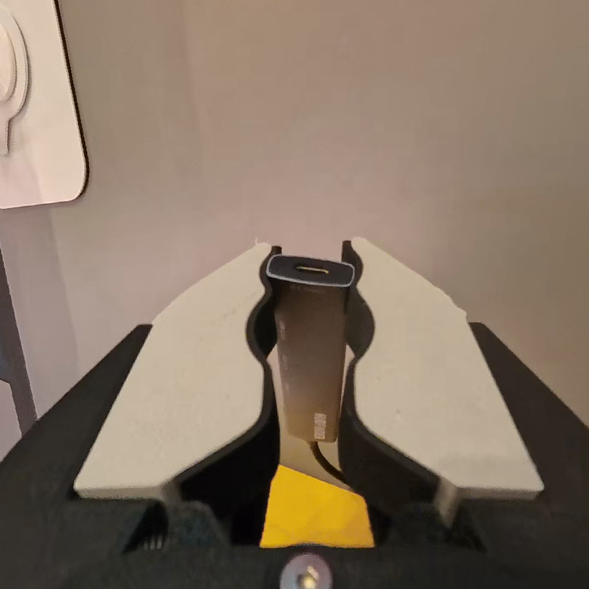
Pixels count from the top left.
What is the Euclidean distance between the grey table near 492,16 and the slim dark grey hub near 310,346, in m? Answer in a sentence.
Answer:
A string stretched from the grey table near 492,16 to the slim dark grey hub near 310,346 would measure 0.153 meters.
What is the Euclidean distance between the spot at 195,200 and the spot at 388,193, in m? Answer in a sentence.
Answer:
A string stretched from the spot at 195,200 to the spot at 388,193 would measure 0.133 meters.
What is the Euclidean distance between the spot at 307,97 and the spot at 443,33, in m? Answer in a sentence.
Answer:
A string stretched from the spot at 307,97 to the spot at 443,33 would measure 0.071 meters.
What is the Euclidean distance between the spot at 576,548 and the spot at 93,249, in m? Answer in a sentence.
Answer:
A string stretched from the spot at 576,548 to the spot at 93,249 would measure 0.368 meters.
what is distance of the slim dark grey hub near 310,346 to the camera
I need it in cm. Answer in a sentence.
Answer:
The slim dark grey hub near 310,346 appears at a camera distance of 12.2 centimeters.
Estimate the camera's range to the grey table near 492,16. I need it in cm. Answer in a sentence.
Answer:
The camera is separated from the grey table near 492,16 by 16.7 centimeters.
